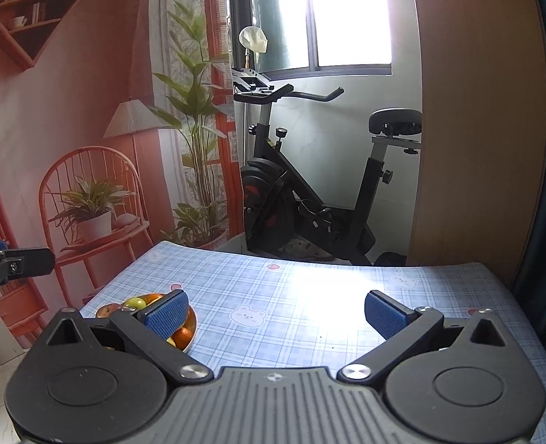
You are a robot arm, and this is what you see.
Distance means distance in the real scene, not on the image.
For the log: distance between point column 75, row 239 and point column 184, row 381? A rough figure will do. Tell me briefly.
Looks like 992 mm.
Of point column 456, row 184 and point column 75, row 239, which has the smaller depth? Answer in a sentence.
Point column 456, row 184 is nearer.
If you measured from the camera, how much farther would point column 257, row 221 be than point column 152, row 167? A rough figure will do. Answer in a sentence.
I'd say 468 mm.
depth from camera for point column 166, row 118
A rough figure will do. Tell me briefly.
Estimated at 956 mm.
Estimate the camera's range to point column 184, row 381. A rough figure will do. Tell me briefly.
Somewhere near 53 mm.
